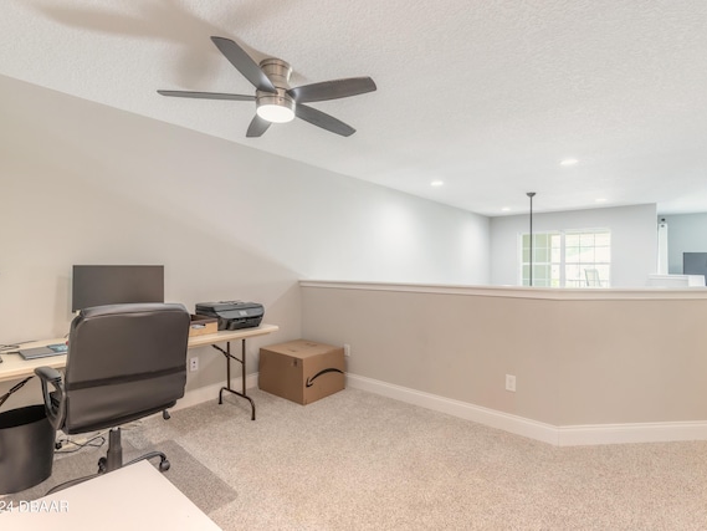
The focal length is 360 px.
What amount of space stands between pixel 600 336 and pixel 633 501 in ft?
3.24

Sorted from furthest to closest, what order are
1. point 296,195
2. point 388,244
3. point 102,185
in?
point 388,244 → point 296,195 → point 102,185

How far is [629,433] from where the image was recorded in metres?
2.44

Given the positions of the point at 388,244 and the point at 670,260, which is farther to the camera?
the point at 670,260

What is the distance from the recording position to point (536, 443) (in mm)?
2446

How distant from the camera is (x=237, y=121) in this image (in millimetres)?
2989

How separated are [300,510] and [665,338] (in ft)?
8.68

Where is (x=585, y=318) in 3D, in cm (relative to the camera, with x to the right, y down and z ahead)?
(161, 37, 242)

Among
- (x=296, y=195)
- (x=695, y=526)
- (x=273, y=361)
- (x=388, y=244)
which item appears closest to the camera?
(x=695, y=526)

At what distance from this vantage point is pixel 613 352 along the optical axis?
243 centimetres

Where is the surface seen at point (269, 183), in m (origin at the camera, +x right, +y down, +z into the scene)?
(-0.88, -0.85, 3.78)

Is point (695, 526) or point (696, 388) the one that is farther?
point (696, 388)

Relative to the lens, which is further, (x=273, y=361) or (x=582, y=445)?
(x=273, y=361)

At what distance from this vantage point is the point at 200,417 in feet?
9.67

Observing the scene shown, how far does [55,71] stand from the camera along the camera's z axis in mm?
2282

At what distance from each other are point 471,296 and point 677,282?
3.94m

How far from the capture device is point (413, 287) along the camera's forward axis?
323 cm

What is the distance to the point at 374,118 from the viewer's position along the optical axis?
2.88m

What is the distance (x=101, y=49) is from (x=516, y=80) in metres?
2.42

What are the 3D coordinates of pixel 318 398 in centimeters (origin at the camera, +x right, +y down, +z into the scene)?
(-31, 121, 329)

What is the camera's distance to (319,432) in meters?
2.67

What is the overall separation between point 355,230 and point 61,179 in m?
3.04

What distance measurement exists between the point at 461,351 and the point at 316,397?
1363 millimetres
